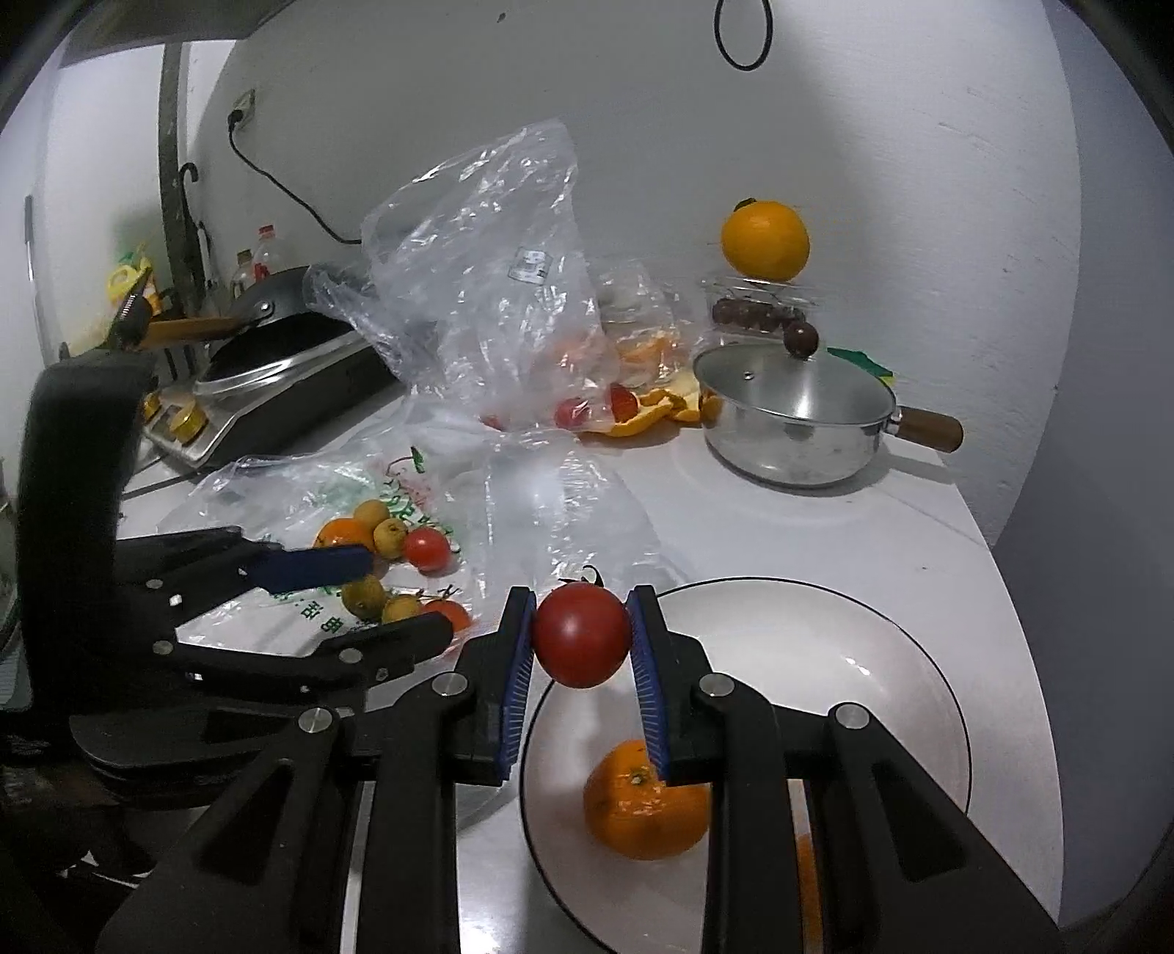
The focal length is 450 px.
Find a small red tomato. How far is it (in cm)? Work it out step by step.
Location: (425, 548)
Edge pixels: (427, 527), (427, 572)
Apparent size = 572 - 527 = 45 px
Physical size: about 2.6 cm
Depth = focal length * physical size / apparent size = 450 * 2.6 / 45 = 26.0 cm
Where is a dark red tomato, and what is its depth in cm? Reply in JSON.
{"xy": [580, 634], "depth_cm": 10.3}
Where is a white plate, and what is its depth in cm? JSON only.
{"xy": [808, 647], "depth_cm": 18.3}
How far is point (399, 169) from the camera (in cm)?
56.4
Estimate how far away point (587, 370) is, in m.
0.363
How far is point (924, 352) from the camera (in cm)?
47.0
